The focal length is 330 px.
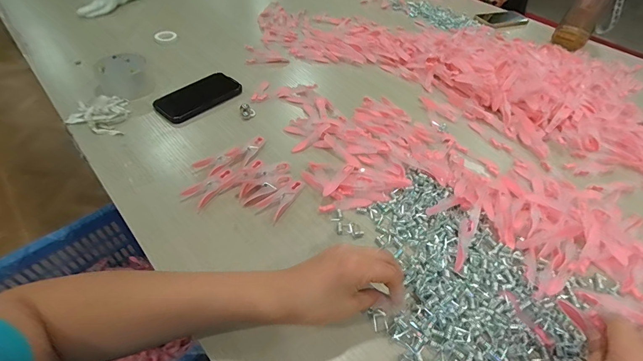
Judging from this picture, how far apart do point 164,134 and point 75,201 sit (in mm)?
913

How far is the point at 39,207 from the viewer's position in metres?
1.152

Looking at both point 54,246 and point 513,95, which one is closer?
point 513,95

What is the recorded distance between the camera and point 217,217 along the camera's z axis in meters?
0.430

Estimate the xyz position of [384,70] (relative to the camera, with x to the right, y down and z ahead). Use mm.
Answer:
(134, -236, 703)

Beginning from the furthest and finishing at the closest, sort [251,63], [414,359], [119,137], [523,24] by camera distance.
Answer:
[523,24] → [251,63] → [119,137] → [414,359]

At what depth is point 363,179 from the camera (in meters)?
0.465

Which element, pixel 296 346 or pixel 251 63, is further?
pixel 251 63

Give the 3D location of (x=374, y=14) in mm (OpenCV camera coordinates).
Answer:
(146, -459, 910)

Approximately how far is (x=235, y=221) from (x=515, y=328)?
34.3 centimetres

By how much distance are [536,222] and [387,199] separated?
19.3 centimetres

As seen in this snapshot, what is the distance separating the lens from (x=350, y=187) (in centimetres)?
46.2

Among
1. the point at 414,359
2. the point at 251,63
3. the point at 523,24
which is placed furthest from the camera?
the point at 523,24

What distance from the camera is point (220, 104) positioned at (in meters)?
0.572

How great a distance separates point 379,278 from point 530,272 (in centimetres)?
20.7

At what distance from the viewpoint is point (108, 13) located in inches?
28.28

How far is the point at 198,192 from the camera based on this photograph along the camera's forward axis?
440mm

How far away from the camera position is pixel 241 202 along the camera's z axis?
1.444 feet

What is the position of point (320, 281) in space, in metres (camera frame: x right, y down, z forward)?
(-0.001, 0.089, 0.292)

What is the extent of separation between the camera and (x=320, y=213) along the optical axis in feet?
1.451

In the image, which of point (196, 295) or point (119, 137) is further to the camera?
point (119, 137)

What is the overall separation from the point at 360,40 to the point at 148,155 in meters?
0.518

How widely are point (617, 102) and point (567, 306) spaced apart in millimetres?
549
